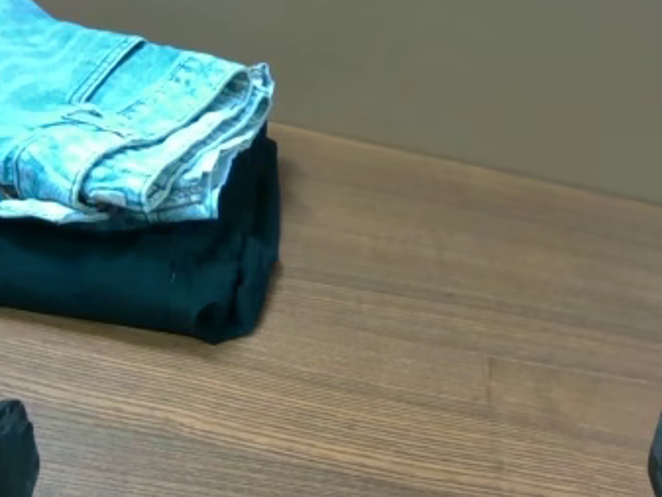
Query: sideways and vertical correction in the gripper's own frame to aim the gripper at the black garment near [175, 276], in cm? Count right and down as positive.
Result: [-9.2, 11.0]
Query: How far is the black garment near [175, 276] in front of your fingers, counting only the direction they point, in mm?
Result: 218
